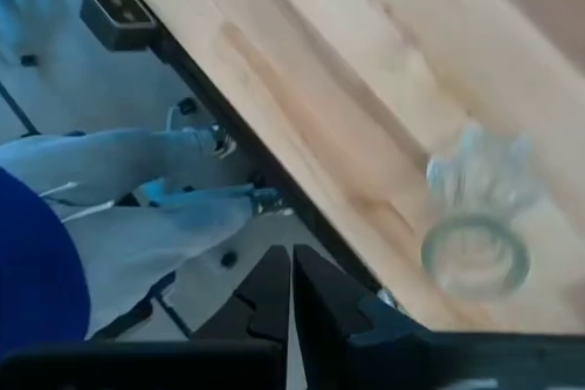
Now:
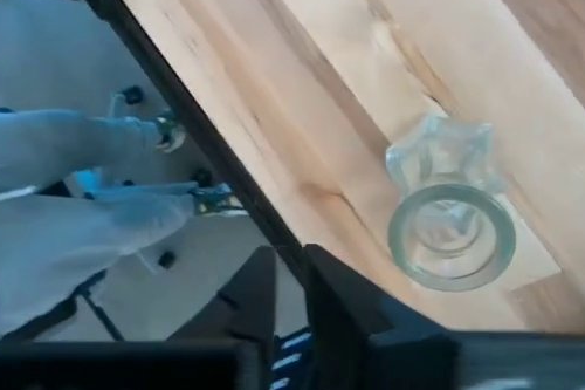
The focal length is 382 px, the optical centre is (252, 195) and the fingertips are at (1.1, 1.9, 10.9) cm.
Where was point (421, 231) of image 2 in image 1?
[453, 248]
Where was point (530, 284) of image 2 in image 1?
[579, 280]
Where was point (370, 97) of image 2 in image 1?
[409, 117]
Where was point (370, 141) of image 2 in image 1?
[412, 156]
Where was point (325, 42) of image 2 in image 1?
[365, 72]
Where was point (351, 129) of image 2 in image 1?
[394, 146]
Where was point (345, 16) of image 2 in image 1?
[382, 50]
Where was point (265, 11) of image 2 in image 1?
[308, 48]
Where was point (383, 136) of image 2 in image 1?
[424, 151]
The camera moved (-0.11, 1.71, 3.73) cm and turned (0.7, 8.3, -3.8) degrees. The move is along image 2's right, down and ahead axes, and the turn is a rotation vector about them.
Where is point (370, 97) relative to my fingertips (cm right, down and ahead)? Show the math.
Same point in image 1: (409, 117)
Lens distortion: small
Without the rotation = (409, 117) rotated by (-0.7, -8.3, 3.8) degrees = (352, 134)
Shift in y = 134 − 97 = 37 px
Pixels from centre = 134 − 195 = -61 px
Depth = (focal length × move down − pixels from centre × move ahead) ÷ shift = (382 × 1.71 − (-61) × 3.73) ÷ 37 = (653.22 − (-227.53)) ÷ 37 = 880.75 ÷ 37 = 23.8 cm
Right of the camera = (x − centre x) × depth ÷ focal length = (370 − 252) × 23.8 ÷ 382 = 7.4 cm
Down from the camera = (y − centre y) × depth ÷ focal length = (97 − 195) × 23.8 ÷ 382 = -6.1 cm
From the fingertips = (right, down, depth) − fingertips = (7.4, -6.1, 23.8) − (1.1, 1.9, 10.9) = (6.3, -8.0, 12.9) cm
Between the fingers? no
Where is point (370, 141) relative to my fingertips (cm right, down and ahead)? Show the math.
Same point in image 1: (412, 156)
Lens distortion: small
Without the rotation = (412, 156) rotated by (-0.7, -8.3, 3.8) degrees = (352, 171)
Shift in y = 171 − 141 = 30 px
Pixels from centre = 171 − 195 = -24 px
Depth = (focal length × move down − pixels from centre × move ahead) ÷ shift = (382 × 1.71 − (-24) × 3.73) ÷ 30 = (653.22 − (-89.52)) ÷ 30 = 742.74 ÷ 30 = 24.8 cm
Right of the camera = (x − centre x) × depth ÷ focal length = (370 − 252) × 24.8 ÷ 382 = 7.7 cm
Down from the camera = (y − centre y) × depth ÷ focal length = (141 − 195) × 24.8 ÷ 382 = -3.5 cm
From the fingertips = (right, down, depth) − fingertips = (7.7, -3.5, 24.8) − (1.1, 1.9, 10.9) = (6.6, -5.4, 13.9) cm
Between the fingers? no
